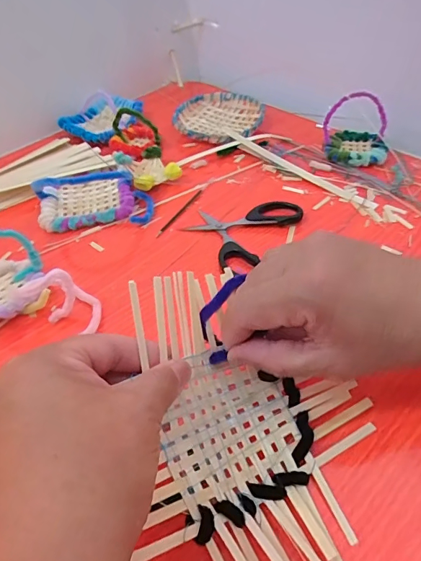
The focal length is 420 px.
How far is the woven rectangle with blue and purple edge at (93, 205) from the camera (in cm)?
40.8
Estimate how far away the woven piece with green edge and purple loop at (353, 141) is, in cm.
44.0
